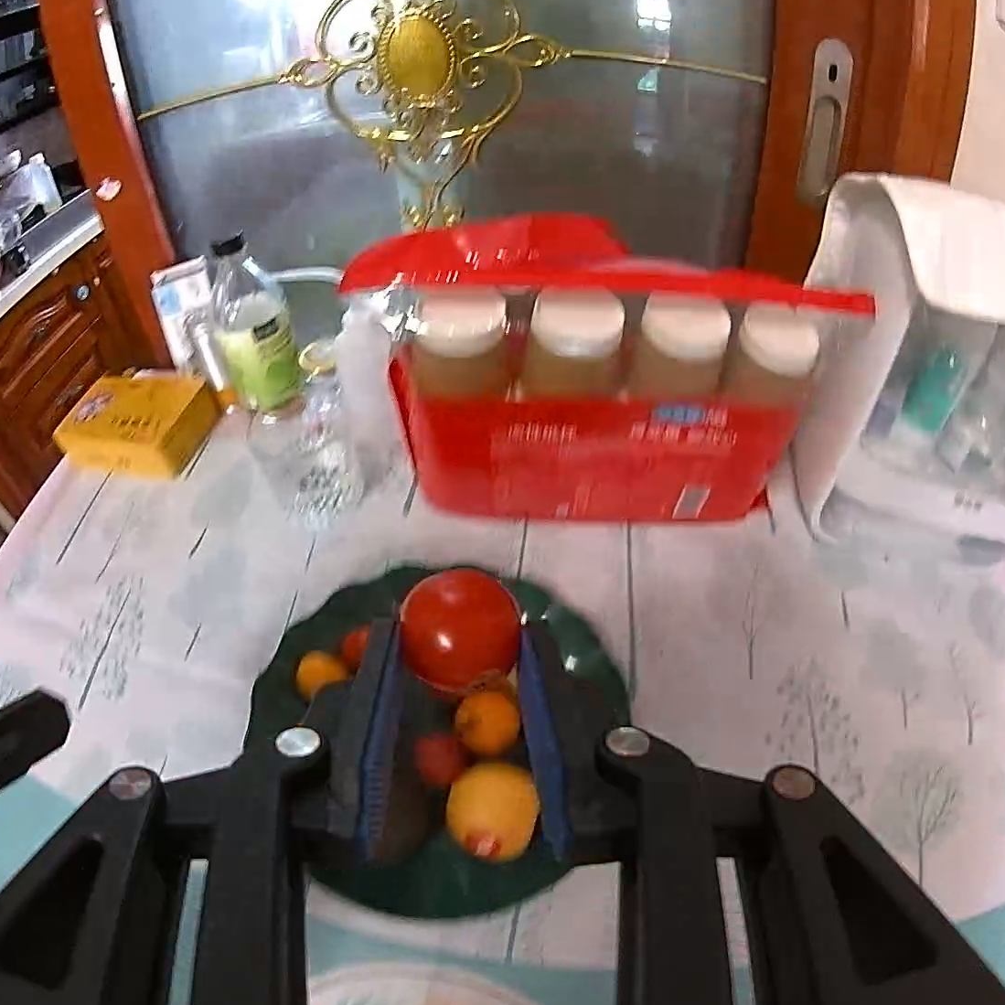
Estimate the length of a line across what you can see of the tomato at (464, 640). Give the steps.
Actual size: about 2.6 cm
Opposite edges: (433, 574), (486, 684)
Size in pixels = sqrt((486 - 433)^2 + (684 - 574)^2) = 122 px
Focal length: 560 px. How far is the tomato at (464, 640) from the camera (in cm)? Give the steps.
Distance from the camera = focal length * actual size / size in pixels = 560 * 2.6 / 122 = 11.9 cm
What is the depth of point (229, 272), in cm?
44.9
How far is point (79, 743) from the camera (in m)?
0.331
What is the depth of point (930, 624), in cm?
33.9
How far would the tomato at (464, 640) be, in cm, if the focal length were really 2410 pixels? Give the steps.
Distance from the camera = focal length * actual size / size in pixels = 2410 * 2.6 / 122 = 51.4 cm
